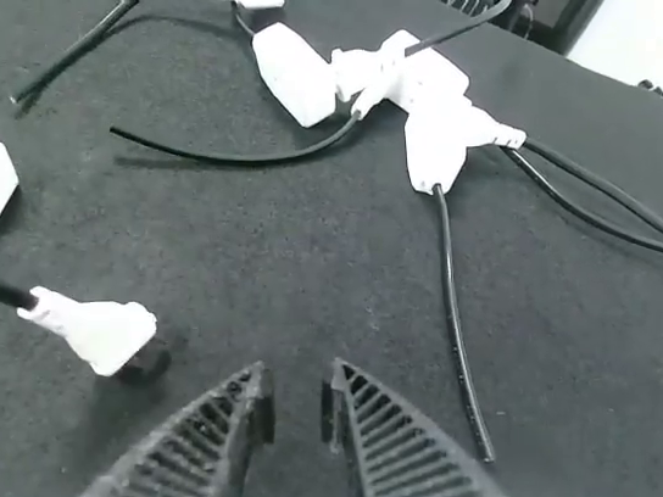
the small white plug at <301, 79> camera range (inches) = 10.3
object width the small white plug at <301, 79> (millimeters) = 28
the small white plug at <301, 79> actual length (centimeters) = 5.2
